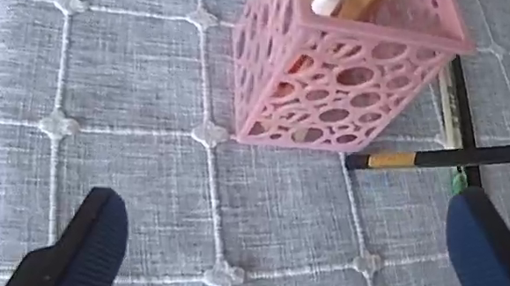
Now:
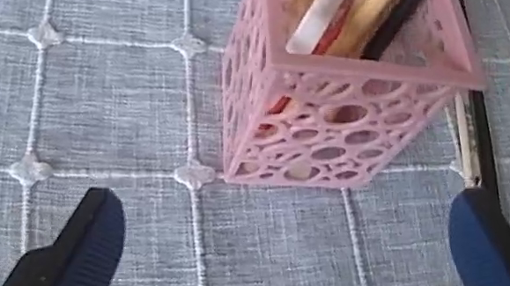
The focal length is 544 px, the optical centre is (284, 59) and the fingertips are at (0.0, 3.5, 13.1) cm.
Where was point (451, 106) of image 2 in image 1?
[436, 85]
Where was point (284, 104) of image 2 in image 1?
[303, 63]
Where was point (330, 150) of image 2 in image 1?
[336, 111]
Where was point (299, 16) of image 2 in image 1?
out of view
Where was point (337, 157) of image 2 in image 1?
[341, 120]
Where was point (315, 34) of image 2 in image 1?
[327, 7]
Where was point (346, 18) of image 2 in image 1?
out of view
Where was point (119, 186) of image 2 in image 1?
[141, 143]
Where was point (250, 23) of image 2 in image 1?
out of view
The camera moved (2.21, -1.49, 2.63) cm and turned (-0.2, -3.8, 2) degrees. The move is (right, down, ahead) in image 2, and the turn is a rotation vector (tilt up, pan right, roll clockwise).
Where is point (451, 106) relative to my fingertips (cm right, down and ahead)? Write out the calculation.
In image 1: (436, 85)
Lens distortion: small
With the camera's turn undone = (436, 85) rotated by (0.2, 3.8, -2) degrees = (476, 78)
Disparity in y = 78 − 106 = -28 px
Pixels from centre = 78 − 59 = 19 px
Depth = (focal length × move down − pixels from centre × move ahead) ÷ disparity = (544 × (-1.49) − 19 × 2.63) ÷ (-28) = (-810.56 − 49.97) ÷ (-28) = -860.53 ÷ (-28) = 30.7 cm
Right of the camera ≈ 9.8 cm
Down from the camera ≈ 2.8 cm
Offset = (right, down, depth) − fingertips = (9.8, 2.8, 30.7) − (0.0, 3.5, 13.1) = (9.8, -0.7, 17.6) cm
Between the fingers? no
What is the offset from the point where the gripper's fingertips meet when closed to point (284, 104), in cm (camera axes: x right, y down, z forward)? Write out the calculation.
In image 1: (303, 63)
Lens distortion: small
With the camera's turn undone = (303, 63) rotated by (0.2, 3.8, -2) degrees = (339, 60)
Disparity in x = 339 − 284 = 55 px
Pixels from centre = 339 − 284 = 55 px
Depth = (focal length × move right − pixels from centre × move ahead) ÷ disparity = (544 × 2.21 − 55 × 2.63) ÷ 55 = (1202.24 − 144.65) ÷ 55 = 1057.59 ÷ 55 = 19.2 cm
Right of the camera = (x − centre x) × depth ÷ focal length = (284 − 284) × 19.2 ÷ 544 = 0.0 cm
Down from the camera = (y − centre y) × depth ÷ focal length = (104 − 59) × 19.2 ÷ 544 = 1.6 cm
Offset = (right, down, depth) − fingertips = (0.0, 1.6, 19.2) − (0.0, 3.5, 13.1) = (0.0, -1.9, 6.1) cm
Between the fingers? no
